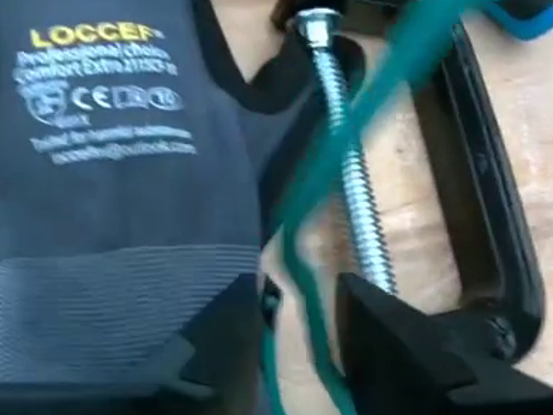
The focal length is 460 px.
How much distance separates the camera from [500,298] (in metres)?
0.16

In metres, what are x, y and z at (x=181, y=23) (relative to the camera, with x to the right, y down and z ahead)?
(-0.028, -0.054, 0.132)

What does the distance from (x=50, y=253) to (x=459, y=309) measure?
0.13m

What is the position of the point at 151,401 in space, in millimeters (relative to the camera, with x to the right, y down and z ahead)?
(-9, 14, 33)

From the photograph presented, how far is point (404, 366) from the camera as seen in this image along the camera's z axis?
0.07 m

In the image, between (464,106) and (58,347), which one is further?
(464,106)

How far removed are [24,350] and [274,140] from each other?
0.276 feet

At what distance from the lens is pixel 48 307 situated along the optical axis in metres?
0.10

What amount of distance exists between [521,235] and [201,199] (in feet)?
0.38

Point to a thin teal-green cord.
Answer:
(353, 112)

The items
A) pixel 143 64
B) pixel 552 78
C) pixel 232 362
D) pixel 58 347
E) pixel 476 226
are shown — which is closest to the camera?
pixel 232 362

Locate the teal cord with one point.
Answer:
[319, 335]

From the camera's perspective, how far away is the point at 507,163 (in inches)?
6.91

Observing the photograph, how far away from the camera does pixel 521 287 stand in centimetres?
15.7

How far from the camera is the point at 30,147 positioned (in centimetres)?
10.5

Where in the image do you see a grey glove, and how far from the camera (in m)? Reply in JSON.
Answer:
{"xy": [112, 168], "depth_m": 0.110}

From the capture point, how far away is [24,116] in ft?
0.35

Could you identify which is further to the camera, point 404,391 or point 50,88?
point 50,88

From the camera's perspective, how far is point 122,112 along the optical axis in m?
0.11

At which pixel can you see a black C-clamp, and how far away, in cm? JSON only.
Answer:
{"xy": [494, 239], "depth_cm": 16.1}

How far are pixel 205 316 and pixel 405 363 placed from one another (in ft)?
0.11
